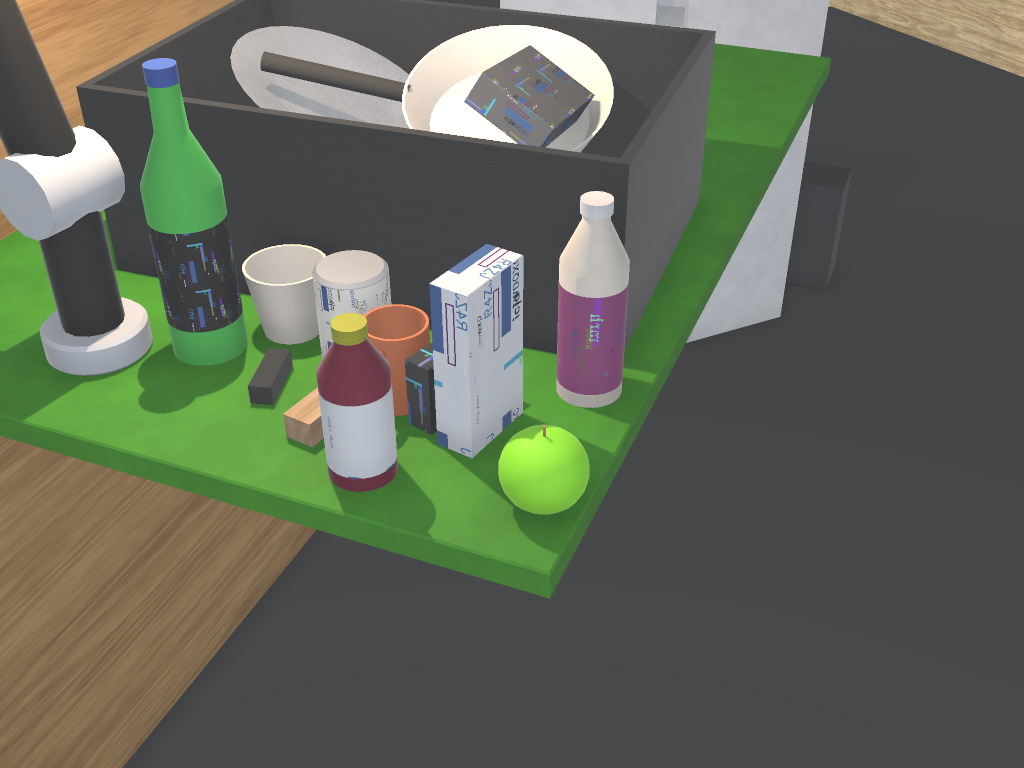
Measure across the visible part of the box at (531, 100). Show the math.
True span ≈ 10.3 cm
Edges: (490, 68), (567, 128)
Span in pixels = √((567 − 490)² + (128 − 68)²) = 98 px
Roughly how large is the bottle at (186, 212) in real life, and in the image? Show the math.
True span ≈ 30.5 cm
Edges: (156, 59), (216, 363)
Span in pixels = √((216 − 156)² + (363 − 59)²) = 310 px
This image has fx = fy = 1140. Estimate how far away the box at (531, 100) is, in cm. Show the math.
Depth = focal length × true span / span in pixels = 1140 × 10.3 / 98 = 119.8 cm
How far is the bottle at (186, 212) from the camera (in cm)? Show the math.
Depth = focal length × true span / span in pixels = 1140 × 30.5 / 310 = 112.2 cm
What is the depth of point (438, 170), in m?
1.111
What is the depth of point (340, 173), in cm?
115.1
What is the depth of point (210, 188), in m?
1.075
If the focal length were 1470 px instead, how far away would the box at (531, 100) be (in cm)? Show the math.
Depth = focal length × true span / span in pixels = 1470 × 10.3 / 98 = 154.5 cm
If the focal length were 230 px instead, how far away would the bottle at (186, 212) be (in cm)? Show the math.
Depth = focal length × true span / span in pixels = 230 × 30.5 / 310 = 22.6 cm
